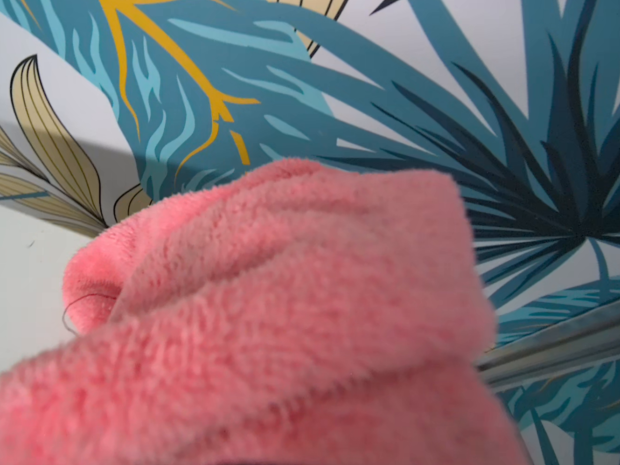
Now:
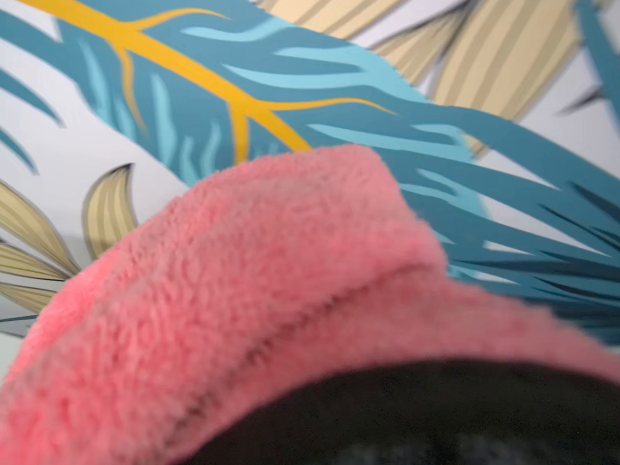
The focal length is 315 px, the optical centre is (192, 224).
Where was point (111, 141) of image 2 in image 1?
[13, 33]
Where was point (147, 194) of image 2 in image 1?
[56, 85]
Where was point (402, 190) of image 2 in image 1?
[259, 87]
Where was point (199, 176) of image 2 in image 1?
[93, 69]
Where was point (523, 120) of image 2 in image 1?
[340, 18]
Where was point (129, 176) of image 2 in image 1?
[37, 67]
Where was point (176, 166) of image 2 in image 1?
[72, 58]
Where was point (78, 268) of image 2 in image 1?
[21, 154]
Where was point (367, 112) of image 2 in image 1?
[213, 7]
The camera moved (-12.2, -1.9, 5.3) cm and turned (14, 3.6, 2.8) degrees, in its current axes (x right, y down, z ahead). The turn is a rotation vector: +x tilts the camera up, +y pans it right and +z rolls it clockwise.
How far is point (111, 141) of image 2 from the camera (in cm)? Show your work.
Same point in image 1: (13, 33)
Lens distortion: small, but non-square pixels can throw off triangulation
Estimated depth ≈ 25.5 cm
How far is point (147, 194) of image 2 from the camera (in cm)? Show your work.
Same point in image 1: (56, 85)
Lens distortion: small, but non-square pixels can throw off triangulation
Estimated depth ≈ 27.9 cm
